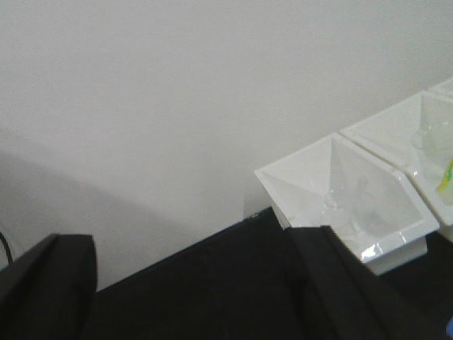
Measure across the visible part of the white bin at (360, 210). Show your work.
Physical size ≈ 25.5 cm
Edge pixels: (278, 160), (426, 250)
Size in the image = √((426 - 278)² + (250 - 160)²) = 173 px
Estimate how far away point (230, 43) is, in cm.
66.1
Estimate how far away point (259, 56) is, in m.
0.673
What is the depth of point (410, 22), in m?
0.682
